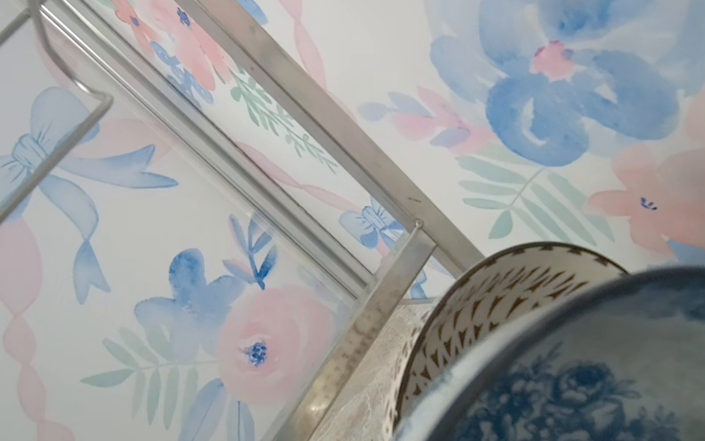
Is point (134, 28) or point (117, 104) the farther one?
point (117, 104)

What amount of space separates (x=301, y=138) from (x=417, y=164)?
0.431ft

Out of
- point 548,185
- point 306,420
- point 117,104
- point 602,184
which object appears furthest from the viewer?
point 117,104

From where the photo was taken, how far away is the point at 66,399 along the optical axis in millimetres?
493

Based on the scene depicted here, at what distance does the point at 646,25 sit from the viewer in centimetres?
21.9

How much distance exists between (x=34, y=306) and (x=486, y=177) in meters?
0.44

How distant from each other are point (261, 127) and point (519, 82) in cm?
29.0

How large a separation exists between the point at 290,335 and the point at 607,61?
0.45 meters

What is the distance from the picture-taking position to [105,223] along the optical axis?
536mm

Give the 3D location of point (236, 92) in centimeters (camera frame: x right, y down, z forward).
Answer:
(-10.8, -10.9, 49.0)

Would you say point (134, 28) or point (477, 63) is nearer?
point (477, 63)

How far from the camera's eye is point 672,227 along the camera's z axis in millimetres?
275

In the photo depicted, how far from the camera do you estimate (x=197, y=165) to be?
0.58 meters

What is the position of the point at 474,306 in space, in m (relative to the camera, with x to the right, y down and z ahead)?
(0.036, 0.024, 0.147)

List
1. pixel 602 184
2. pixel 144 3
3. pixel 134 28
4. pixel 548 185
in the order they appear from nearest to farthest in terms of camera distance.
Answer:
pixel 602 184 → pixel 548 185 → pixel 144 3 → pixel 134 28

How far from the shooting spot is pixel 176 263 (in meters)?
0.56

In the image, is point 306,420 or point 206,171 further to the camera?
point 206,171

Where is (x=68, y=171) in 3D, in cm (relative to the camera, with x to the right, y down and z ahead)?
(-28.9, -4.3, 53.1)

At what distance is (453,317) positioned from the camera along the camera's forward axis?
0.15 meters

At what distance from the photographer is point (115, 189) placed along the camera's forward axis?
21.50 inches

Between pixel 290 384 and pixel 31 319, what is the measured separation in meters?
0.27

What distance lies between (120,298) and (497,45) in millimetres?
440

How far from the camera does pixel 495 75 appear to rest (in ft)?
0.94
